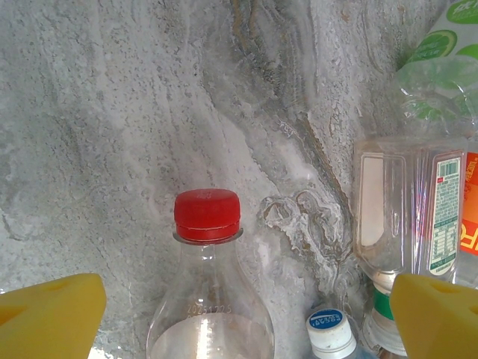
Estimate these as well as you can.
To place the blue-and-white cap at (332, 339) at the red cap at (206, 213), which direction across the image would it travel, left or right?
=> Left
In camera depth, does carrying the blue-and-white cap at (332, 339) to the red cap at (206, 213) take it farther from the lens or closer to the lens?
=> Closer
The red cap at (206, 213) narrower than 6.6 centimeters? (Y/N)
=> Y
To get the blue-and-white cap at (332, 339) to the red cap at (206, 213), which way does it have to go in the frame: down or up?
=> Up
